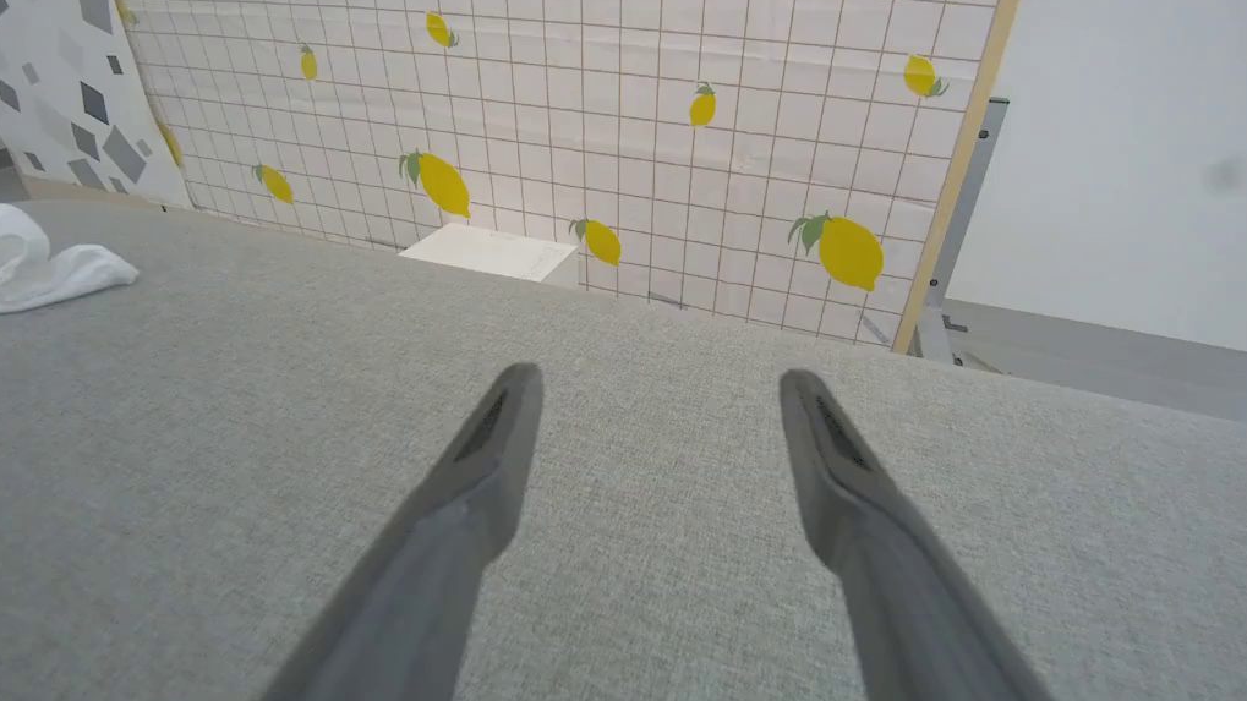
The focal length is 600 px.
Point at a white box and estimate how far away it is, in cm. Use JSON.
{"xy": [491, 252], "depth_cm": 86.1}
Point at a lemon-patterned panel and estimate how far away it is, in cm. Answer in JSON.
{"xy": [590, 74], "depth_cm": 74.6}
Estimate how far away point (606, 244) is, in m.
0.861
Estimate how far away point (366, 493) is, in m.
0.187
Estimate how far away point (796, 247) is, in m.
0.768
